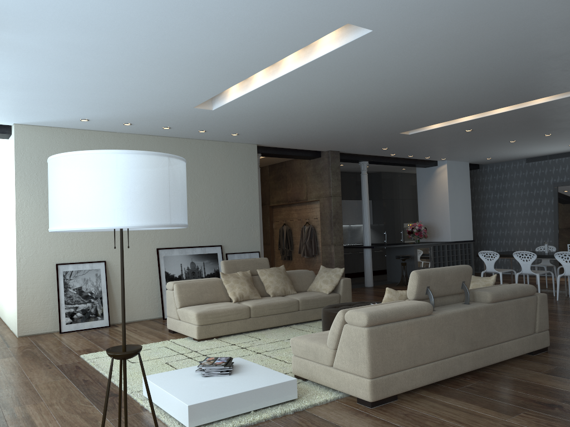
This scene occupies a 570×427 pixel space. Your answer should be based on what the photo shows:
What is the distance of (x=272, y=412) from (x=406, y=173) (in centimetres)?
1230

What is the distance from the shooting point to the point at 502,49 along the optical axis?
15.6ft

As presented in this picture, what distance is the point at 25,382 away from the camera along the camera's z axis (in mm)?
4632

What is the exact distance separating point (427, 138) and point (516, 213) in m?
5.13

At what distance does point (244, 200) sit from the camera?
9053mm

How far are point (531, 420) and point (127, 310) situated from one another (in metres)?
6.05

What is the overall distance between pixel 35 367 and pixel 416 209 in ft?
39.8

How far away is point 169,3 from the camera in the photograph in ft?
11.7

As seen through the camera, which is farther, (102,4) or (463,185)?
(463,185)

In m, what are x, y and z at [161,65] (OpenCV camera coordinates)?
(-1.21, -1.45, 4.83)

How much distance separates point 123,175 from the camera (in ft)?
7.58

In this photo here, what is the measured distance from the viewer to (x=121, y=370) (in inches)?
105

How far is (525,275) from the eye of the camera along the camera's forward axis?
12.6 metres

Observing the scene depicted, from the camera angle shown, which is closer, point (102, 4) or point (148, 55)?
point (102, 4)

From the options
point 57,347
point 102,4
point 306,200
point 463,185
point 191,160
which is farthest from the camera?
point 463,185

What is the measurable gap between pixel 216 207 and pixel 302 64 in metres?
4.21

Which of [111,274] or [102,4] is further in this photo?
[111,274]

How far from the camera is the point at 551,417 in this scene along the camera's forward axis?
3314 mm

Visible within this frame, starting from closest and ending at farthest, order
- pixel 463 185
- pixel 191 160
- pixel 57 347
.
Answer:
pixel 57 347
pixel 191 160
pixel 463 185

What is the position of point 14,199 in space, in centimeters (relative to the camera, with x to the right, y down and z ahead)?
(-385, -20, 702)

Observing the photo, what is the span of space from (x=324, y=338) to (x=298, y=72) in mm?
2748

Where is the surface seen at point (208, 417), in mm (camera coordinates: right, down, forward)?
(-521, 1388, 3359)

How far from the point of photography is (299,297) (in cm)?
702
